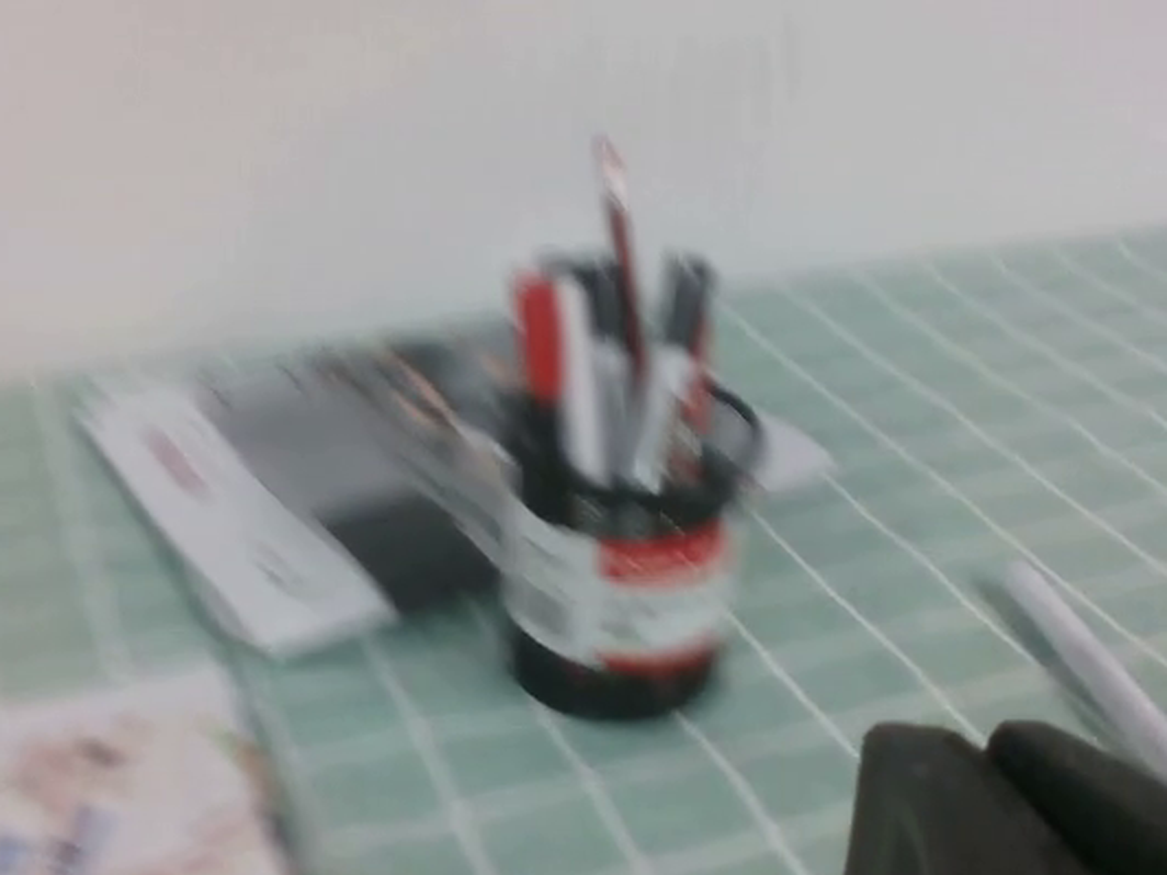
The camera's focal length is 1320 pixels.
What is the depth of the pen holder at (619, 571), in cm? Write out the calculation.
Actual span ≈ 8.3 cm
Edge pixels: (504, 538), (736, 561)
Span in the image = √((736 - 504)² + (561 - 538)²) = 233 px
Distance = focal length · actual span / span in the image = 1320 · 8.3 / 233 = 47.0 cm
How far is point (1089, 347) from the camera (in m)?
0.753
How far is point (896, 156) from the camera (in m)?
0.764
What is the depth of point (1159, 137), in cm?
81.5
